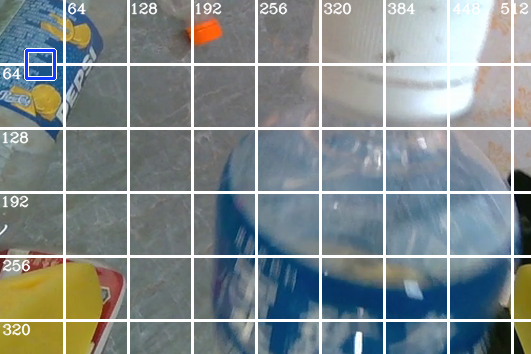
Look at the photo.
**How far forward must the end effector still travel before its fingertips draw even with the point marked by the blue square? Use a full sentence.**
The axial distance from the jaws to the point marked by the blue square is 14.8 cm.

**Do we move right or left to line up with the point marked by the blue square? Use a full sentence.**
To center on the point marked by the blue square, the arm must translate left.

